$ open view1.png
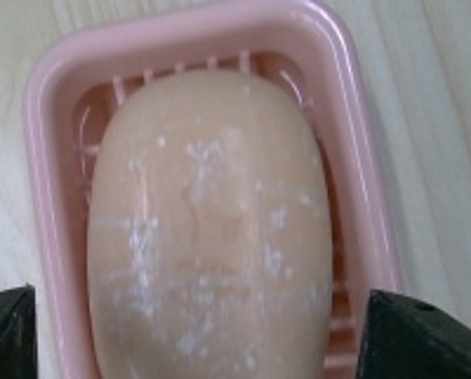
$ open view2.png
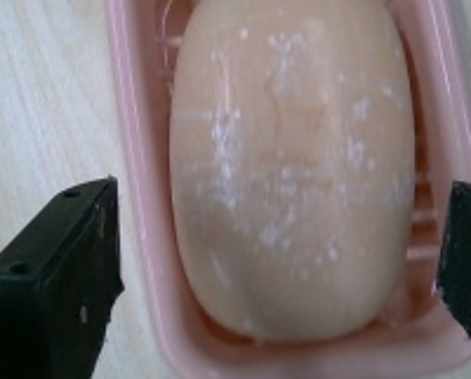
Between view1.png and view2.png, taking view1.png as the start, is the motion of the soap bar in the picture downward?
no

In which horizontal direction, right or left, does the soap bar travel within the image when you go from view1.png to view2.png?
right

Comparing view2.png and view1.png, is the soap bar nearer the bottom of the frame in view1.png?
yes

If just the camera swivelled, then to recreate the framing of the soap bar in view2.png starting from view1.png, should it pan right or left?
left

